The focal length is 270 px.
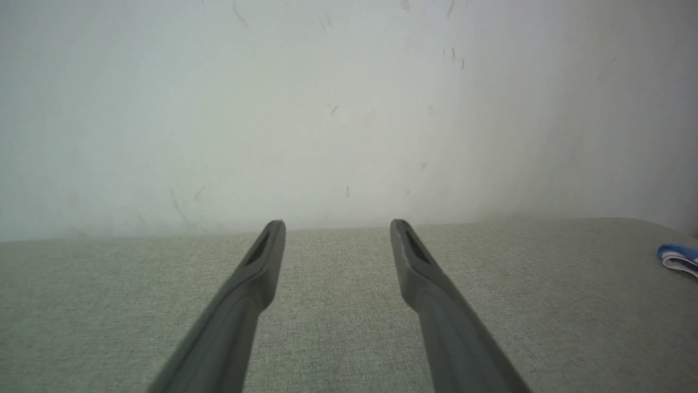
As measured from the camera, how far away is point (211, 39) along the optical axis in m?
0.317

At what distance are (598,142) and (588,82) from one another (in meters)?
0.127

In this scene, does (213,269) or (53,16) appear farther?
(53,16)

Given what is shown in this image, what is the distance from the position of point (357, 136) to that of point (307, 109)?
8.2 cm

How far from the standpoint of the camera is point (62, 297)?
20.4 cm

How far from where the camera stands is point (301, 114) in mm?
375

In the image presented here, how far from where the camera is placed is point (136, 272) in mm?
238

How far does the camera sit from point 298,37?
331 mm

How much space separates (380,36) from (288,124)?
169mm

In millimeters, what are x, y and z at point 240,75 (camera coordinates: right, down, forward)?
(-134, -146, 340)

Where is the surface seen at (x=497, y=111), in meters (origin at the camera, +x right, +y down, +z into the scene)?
(0.240, -0.123, 0.419)

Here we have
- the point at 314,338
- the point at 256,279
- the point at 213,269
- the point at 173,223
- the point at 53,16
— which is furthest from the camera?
the point at 173,223

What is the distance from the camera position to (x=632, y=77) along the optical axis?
42.8cm

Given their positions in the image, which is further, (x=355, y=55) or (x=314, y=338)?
(x=355, y=55)

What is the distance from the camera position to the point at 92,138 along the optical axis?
346 millimetres

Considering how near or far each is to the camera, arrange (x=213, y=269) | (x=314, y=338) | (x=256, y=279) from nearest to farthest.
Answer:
1. (x=256, y=279)
2. (x=314, y=338)
3. (x=213, y=269)

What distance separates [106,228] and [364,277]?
1.398 ft

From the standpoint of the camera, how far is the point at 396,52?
35.6 cm

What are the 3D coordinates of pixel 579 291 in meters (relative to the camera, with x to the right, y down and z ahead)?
(0.207, 0.090, 0.228)

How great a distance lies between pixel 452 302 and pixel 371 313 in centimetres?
14.7

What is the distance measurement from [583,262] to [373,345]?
25.2cm

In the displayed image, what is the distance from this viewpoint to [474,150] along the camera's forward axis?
0.446m

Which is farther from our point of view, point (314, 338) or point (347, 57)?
point (347, 57)
